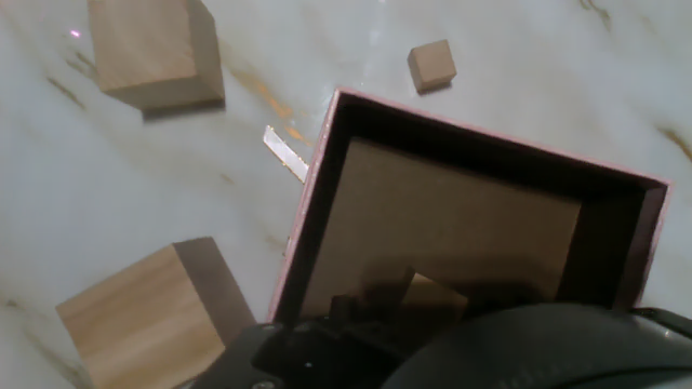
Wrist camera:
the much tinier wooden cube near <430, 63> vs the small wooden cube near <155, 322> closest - The small wooden cube
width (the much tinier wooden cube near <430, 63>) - 2.3 cm
